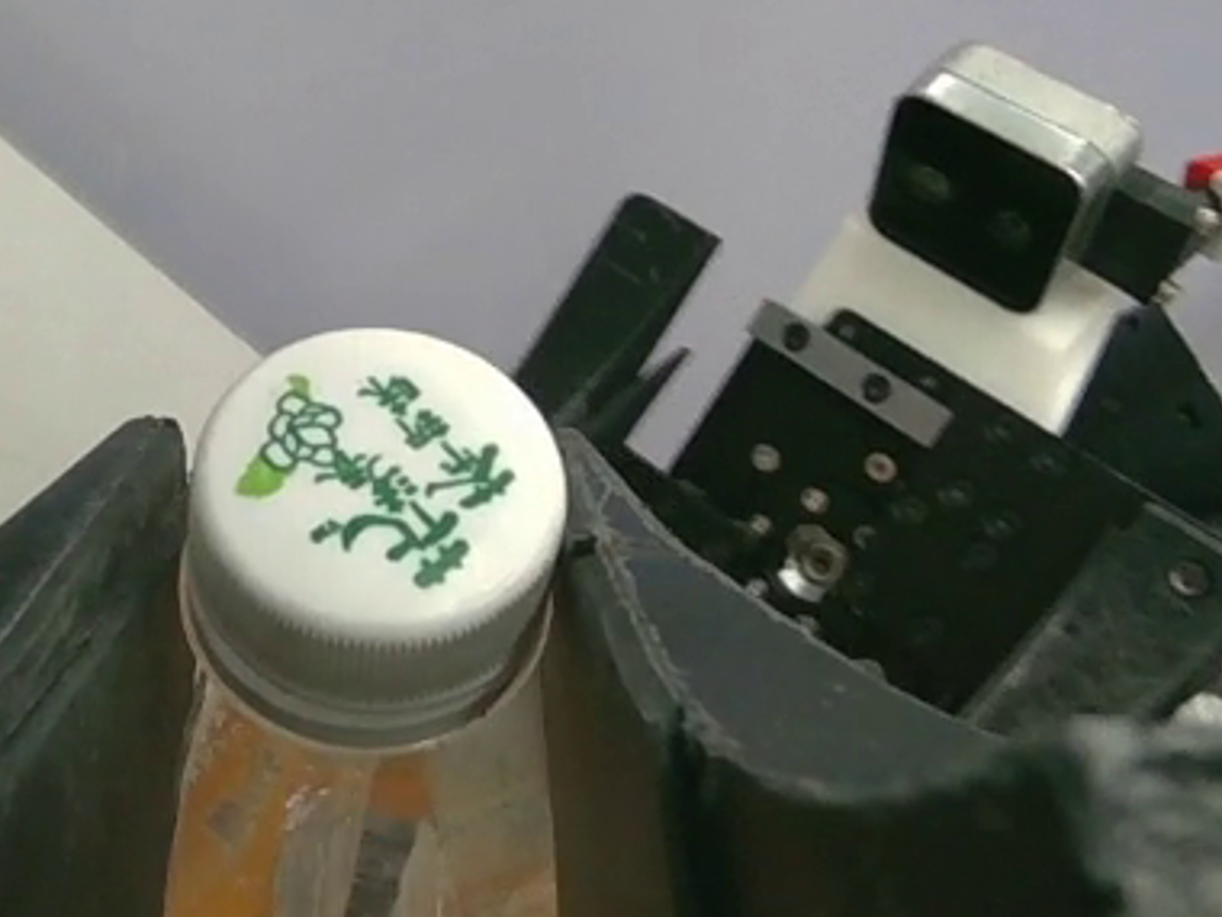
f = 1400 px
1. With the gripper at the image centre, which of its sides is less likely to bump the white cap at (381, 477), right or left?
right
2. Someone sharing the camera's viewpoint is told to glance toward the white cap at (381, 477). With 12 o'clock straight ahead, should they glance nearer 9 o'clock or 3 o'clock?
9 o'clock
